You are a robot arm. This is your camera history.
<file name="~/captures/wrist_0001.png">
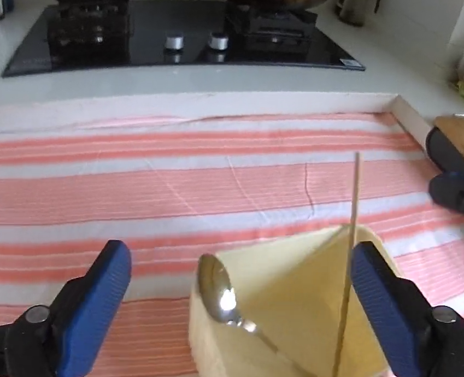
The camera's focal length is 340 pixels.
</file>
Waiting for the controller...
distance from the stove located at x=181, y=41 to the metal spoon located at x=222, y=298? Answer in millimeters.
509 mm
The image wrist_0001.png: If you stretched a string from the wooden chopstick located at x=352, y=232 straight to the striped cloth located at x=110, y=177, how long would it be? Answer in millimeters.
317 mm
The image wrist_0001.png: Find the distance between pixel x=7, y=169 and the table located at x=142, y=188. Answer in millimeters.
211 mm
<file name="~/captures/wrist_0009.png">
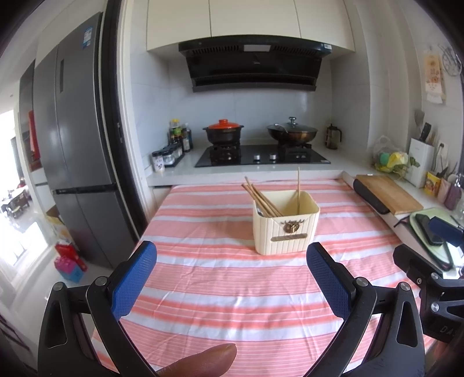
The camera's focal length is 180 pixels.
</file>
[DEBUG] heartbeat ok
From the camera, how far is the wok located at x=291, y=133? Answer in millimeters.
904 mm
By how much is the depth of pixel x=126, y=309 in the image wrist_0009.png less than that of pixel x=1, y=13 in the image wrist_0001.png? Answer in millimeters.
597 mm
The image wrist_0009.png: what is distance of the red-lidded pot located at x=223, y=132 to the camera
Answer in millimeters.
977 mm
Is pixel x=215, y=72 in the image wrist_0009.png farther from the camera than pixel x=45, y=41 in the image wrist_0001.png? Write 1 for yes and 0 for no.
1
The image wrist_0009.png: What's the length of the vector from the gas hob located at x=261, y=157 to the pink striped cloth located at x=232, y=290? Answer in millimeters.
797 mm
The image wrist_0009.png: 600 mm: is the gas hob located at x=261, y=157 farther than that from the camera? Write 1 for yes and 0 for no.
1
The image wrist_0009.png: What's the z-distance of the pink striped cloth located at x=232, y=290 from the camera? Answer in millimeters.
359 mm
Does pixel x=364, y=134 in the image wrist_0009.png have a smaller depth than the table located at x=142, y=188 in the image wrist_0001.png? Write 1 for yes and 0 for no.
0
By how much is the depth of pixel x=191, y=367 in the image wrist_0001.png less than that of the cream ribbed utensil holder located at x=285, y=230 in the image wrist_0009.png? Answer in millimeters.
119 mm
